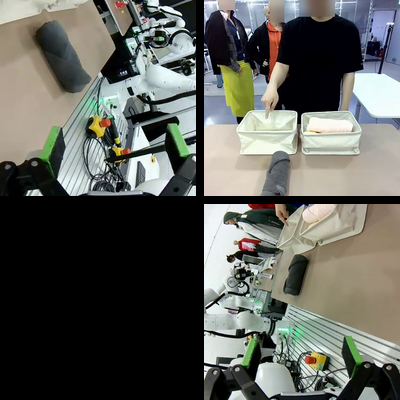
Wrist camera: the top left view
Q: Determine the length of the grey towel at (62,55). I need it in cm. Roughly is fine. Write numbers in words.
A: twenty-one centimetres
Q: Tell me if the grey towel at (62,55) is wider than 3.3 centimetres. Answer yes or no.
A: yes
